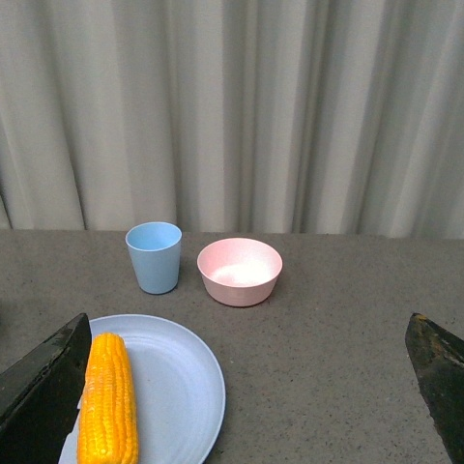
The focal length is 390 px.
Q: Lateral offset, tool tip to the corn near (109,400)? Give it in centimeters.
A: Left: 9.8 cm.
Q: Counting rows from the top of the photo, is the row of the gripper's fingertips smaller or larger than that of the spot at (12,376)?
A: Smaller.
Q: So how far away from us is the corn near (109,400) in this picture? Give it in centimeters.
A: Approximately 34.4 cm.
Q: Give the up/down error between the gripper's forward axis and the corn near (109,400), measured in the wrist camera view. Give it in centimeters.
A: Down: 23.0 cm.
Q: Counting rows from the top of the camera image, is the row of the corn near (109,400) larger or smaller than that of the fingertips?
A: Larger.
